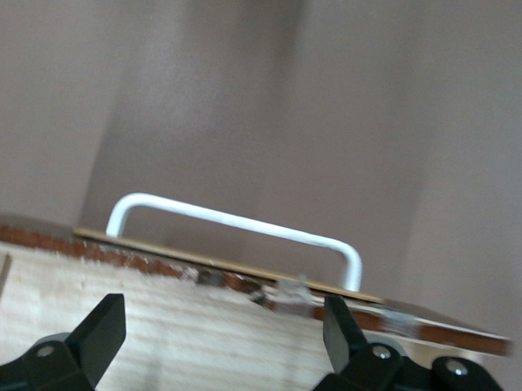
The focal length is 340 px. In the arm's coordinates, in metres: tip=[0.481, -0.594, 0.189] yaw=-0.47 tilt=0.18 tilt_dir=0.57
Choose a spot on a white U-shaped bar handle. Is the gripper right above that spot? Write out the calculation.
White U-shaped bar handle: pixel (131, 201)
Where the gripper would land: (219, 255)
Error right in the picture ~ -0.092 m
Error up in the picture ~ 0.060 m
Picture right, in the arm's axes = (cos(yaw), sin(yaw)) = (cos(-0.47), sin(-0.47)) = (0.892, -0.453)
Picture up, in the arm's axes = (-sin(yaw), cos(yaw)) = (0.453, 0.892)
Move = error right * picture right + error up * picture up = -0.092 * (0.892, -0.453) + 0.060 * (0.453, 0.892) = (-0.055, 0.095) m
Target = tip + move = (0.481, -0.594) + (-0.055, 0.095) = (0.426, -0.499) m
Length of the move = sqrt((-0.055)**2 + 0.095**2) = 0.110 m
Lined up (within 0.02 m)? 0.110 >= 0.02, so no
